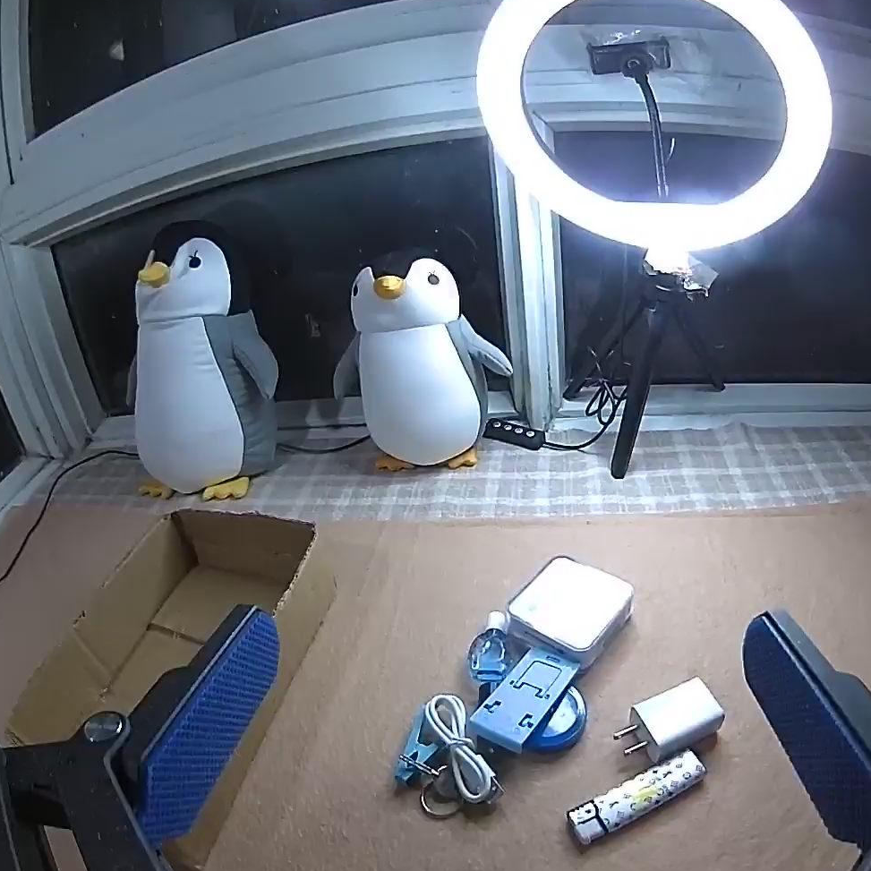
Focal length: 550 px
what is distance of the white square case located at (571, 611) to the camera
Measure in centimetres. roughly 36.1 cm
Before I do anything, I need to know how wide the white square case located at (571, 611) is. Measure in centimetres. roughly 7.4 cm
